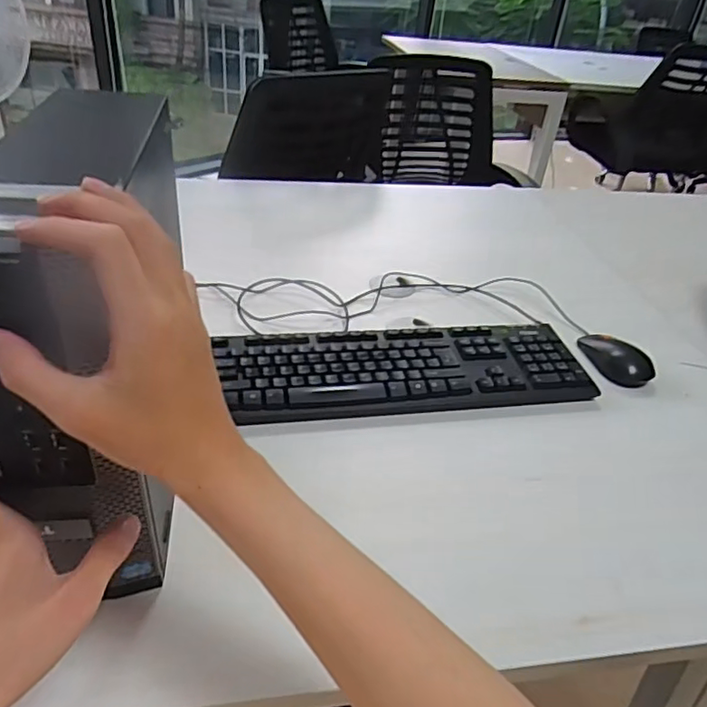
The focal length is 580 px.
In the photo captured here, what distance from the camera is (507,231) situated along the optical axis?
47.62 inches

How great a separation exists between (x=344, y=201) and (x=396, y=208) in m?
0.115

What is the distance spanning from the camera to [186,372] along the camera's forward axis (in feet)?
0.961

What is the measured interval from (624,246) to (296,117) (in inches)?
29.00

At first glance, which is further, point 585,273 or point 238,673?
point 585,273

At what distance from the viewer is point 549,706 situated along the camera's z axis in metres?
1.092

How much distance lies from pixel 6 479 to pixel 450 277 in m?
0.789

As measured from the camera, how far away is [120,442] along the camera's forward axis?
0.283m

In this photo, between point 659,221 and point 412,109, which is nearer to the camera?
point 659,221

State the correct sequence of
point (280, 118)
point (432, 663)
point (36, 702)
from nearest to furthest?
point (432, 663) → point (36, 702) → point (280, 118)

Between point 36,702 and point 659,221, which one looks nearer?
point 36,702

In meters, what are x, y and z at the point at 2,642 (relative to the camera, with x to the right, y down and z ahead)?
(-0.175, 0.144, 0.289)

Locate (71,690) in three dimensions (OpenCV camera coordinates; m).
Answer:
(-0.179, 0.215, 0.369)

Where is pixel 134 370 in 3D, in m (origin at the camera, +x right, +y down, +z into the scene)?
(-0.105, 0.008, 0.278)

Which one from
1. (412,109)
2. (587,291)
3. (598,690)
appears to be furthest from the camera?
(412,109)

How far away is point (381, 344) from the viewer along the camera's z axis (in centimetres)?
69.4

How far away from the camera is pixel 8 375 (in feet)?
0.900

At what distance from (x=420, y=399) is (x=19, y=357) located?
1.421 ft

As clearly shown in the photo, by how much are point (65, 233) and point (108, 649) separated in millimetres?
295

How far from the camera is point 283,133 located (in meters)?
1.249

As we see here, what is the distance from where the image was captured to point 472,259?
3.588 ft

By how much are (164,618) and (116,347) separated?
25.8cm

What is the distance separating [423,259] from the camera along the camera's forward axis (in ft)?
3.517
